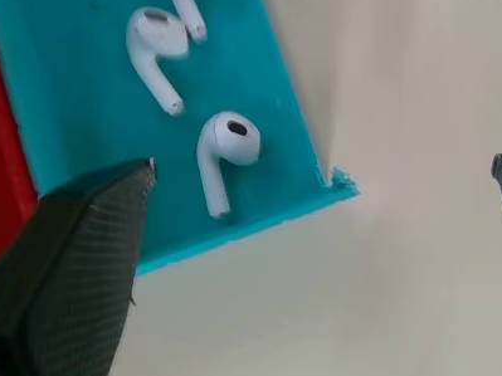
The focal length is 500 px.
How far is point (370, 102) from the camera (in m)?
0.184
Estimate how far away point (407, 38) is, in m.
0.196
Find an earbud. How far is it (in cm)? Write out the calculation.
Location: (155, 32)
Endpoints: (157, 9), (157, 101)
Size in pixels = 101 - 9 = 92 px
Physical size ≈ 3.0 cm
Depth = focal length * physical size / size in pixels = 500 * 3.0 / 92 = 16.3 cm
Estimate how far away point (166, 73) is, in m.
0.163
